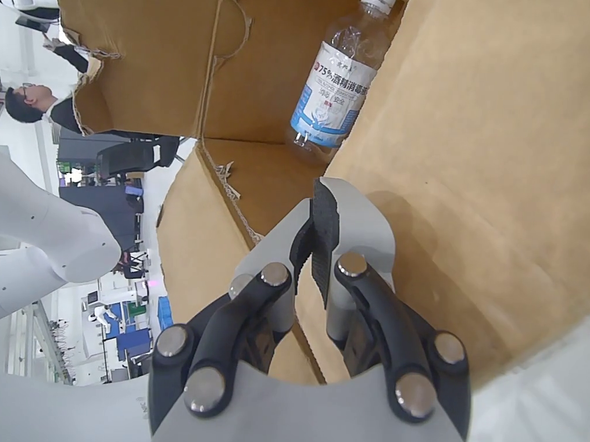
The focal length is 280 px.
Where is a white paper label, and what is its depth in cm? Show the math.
Pixel: (333, 95)
Opposite edges: (313, 140), (349, 57)
Apparent span = √((349 - 313)² + (140 - 57)²) = 90 px
True span ≈ 8.6 cm
Distance = focal length × true span / apparent span = 280 × 8.6 / 90 = 26.8 cm
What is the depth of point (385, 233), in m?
0.098
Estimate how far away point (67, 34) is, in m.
0.206
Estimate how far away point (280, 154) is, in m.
0.329
